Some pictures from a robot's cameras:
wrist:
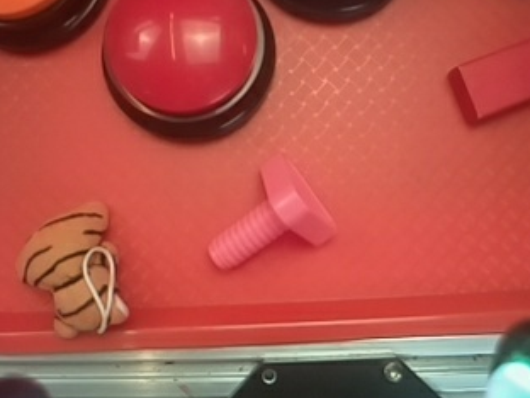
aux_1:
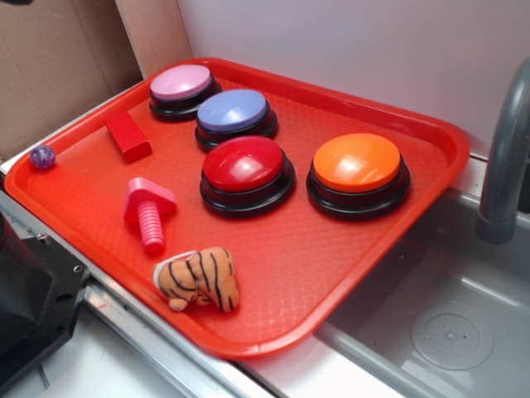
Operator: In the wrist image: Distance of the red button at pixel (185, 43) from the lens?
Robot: ~260 mm.
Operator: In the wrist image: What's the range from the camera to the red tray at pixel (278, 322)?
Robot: ~278 mm.
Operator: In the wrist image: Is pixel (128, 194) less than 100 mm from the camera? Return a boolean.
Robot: False
